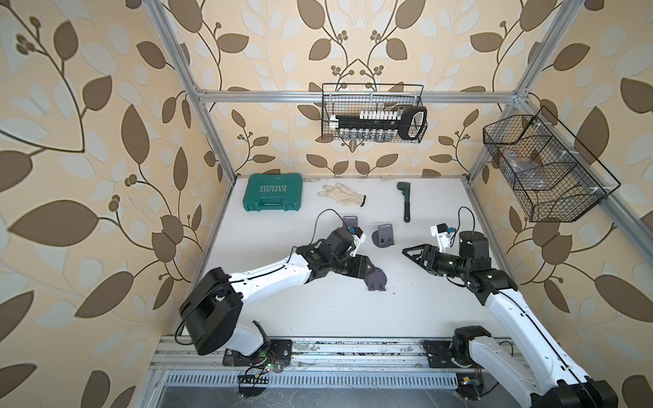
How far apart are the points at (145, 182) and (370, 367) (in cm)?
85.0
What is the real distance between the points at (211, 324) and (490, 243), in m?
1.03
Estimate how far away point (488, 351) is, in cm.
59.2
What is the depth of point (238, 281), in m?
0.47
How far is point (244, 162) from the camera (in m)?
1.21
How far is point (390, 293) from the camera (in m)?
0.88
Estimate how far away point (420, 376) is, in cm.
72.2
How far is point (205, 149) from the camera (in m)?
1.06
